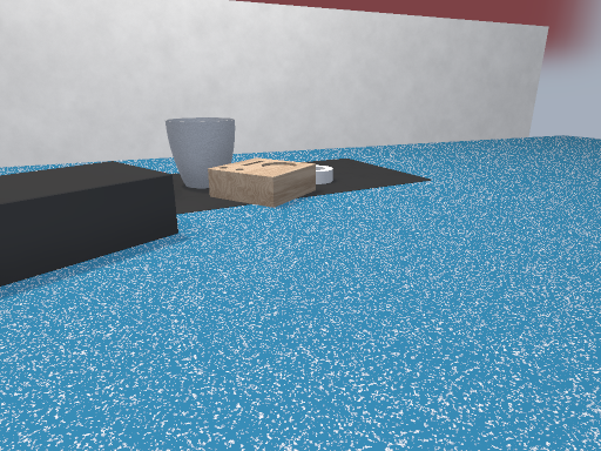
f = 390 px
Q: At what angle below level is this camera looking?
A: 19 degrees
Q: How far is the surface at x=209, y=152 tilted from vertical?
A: 10 degrees
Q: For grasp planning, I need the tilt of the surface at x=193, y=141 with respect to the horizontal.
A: 84 degrees
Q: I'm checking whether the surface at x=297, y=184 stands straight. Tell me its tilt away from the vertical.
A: 0 degrees
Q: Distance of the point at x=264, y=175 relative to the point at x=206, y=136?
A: 12.0 cm
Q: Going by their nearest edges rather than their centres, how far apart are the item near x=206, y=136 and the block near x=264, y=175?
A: 1.8 cm
